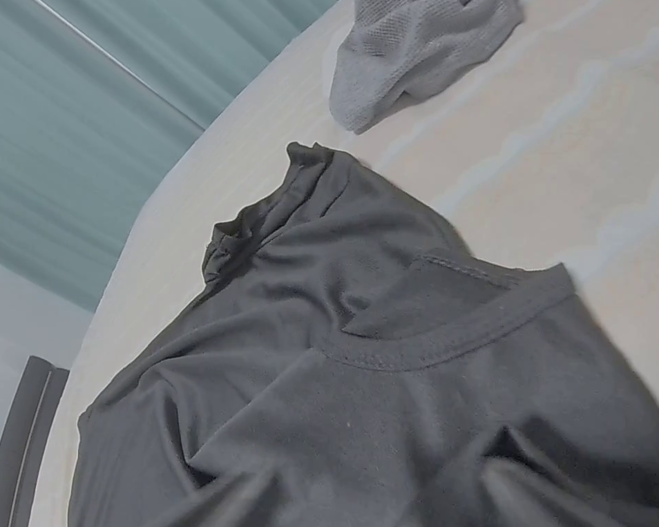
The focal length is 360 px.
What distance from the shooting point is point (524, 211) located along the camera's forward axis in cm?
14.6

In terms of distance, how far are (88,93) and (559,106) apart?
181.2cm

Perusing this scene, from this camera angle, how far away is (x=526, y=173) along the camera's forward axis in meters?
0.155

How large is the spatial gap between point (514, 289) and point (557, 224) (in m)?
0.036

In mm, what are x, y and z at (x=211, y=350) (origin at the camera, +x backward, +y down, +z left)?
(-273, 67, 94)

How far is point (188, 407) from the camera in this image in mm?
251

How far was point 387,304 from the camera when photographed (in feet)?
0.532

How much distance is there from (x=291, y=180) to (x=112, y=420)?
0.346m

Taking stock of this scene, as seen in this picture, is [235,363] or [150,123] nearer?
[235,363]

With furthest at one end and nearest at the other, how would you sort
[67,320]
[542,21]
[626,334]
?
[67,320] > [542,21] > [626,334]

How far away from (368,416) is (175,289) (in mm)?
372

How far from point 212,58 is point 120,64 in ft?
1.314

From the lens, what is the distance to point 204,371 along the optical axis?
0.263 meters

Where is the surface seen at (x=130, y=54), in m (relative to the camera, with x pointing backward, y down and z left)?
(-1.267, -0.852, 0.826)

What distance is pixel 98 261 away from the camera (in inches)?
80.65

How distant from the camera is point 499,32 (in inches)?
8.68

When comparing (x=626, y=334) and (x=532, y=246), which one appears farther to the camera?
(x=532, y=246)

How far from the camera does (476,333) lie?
127mm

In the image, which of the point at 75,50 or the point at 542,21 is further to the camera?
the point at 75,50

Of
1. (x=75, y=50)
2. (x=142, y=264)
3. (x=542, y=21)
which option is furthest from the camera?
(x=75, y=50)

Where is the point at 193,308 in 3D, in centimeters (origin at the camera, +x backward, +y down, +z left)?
(-33.7, 4.2, 13.2)

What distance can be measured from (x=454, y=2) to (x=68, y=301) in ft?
9.103

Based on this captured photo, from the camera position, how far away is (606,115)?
13.5 cm
